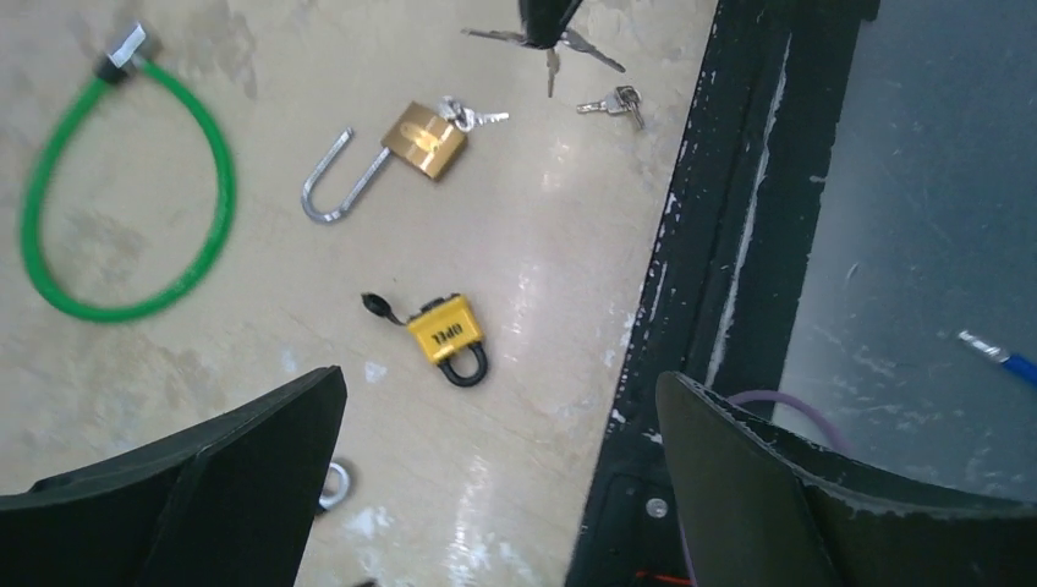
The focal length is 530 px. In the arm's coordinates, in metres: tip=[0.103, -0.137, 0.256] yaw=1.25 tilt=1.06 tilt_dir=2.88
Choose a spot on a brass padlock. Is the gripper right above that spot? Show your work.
Brass padlock: at (426, 141)
Going straight down, the gripper lands at: (546, 403)
Gap right in the picture ≈ -0.095 m
Gap up in the picture ≈ 0.203 m
Picture right, in the arm's axes = (cos(yaw), sin(yaw)) = (cos(1.25), sin(1.25)) = (0.315, 0.949)
Picture up, in the arm's axes = (-sin(yaw), cos(yaw)) = (-0.949, 0.315)
Move = gap right × picture right + gap up × picture up = -0.095 × (0.315, 0.949) + 0.203 × (-0.949, 0.315) = (-0.223, -0.026) m
Goal = tip + move = (0.103, -0.137) + (-0.223, -0.026) = (-0.120, -0.163) m
Distance to move = √((-0.223)² + (-0.026)²) = 0.225 m
Lined up (within 0.02 m)? 0.225 ≥ 0.02, so no
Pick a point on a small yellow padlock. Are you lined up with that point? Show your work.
Small yellow padlock: at (444, 329)
Going straight down, the gripper lands at: (546, 403)
Gap right in the picture ≈ -0.072 m
Gap up in the picture ≈ 0.051 m
Picture right, in the arm's axes = (cos(yaw), sin(yaw)) = (cos(1.25), sin(1.25)) = (0.315, 0.949)
Picture up, in the arm's axes = (-sin(yaw), cos(yaw)) = (-0.949, 0.315)
Move = gap right × picture right + gap up × picture up = -0.072 × (0.315, 0.949) + 0.051 × (-0.949, 0.315) = (-0.071, -0.052) m
Goal = tip + move = (0.103, -0.137) + (-0.071, -0.052) = (0.032, -0.189) m
Distance to move = √((-0.071)² + (-0.052)²) = 0.088 m
Lined up (within 0.02 m)? 0.088 ≥ 0.02, so no
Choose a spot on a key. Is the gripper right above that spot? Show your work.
Key: at (552, 64)
Going straight down, the gripper lands at: (546, 403)
Gap right in the picture ≈ 0.005 m
Gap up in the picture ≈ 0.280 m
Picture right, in the arm's axes = (cos(yaw), sin(yaw)) = (cos(1.25), sin(1.25)) = (0.315, 0.949)
Picture up, in the arm's axes = (-sin(yaw), cos(yaw)) = (-0.949, 0.315)
Move = gap right × picture right + gap up × picture up = 0.005 × (0.315, 0.949) + 0.280 × (-0.949, 0.315) = (-0.264, 0.093) m
Goal = tip + move = (0.103, -0.137) + (-0.264, 0.093) = (-0.161, -0.044) m
Distance to move = √((-0.264)² + 0.093²) = 0.280 m
Lined up (within 0.02 m)? 0.280 ≥ 0.02, so no
